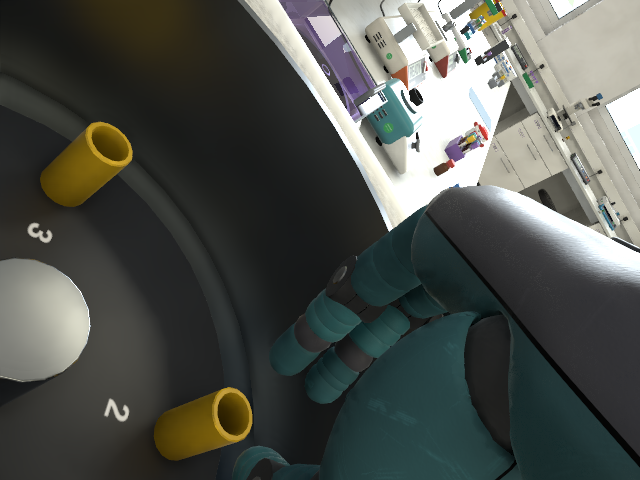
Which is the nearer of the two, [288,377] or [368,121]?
[288,377]

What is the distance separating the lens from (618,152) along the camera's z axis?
530.9cm

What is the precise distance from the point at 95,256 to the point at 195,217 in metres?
0.094

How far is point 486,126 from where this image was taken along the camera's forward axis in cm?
215.1

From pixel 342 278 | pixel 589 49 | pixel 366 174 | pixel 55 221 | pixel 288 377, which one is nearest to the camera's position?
pixel 342 278

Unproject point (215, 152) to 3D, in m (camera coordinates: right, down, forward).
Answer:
(-0.063, -0.053, 0.314)

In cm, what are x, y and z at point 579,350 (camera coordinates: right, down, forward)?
(3.2, 1.4, 6.4)

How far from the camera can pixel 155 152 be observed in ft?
1.062

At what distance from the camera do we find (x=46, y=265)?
0.185 metres

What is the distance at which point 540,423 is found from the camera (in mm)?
64

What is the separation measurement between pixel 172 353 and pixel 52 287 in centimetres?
9.5

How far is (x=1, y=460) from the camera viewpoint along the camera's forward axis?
189mm

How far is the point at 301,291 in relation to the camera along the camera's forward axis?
1.027ft

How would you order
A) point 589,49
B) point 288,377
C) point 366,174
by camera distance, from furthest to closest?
point 589,49 → point 288,377 → point 366,174

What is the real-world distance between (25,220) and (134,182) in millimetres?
93

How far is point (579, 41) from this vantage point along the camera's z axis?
4917mm

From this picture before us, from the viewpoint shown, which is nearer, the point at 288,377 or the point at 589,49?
the point at 288,377

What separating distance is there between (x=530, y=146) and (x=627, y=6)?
1.504 meters

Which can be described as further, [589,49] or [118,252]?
[589,49]

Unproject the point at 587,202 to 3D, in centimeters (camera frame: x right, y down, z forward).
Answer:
(250.9, -35.2, 484.7)

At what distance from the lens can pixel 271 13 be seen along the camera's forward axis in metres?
0.281

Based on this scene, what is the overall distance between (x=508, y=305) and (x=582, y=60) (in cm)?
575.6

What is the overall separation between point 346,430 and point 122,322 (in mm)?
189
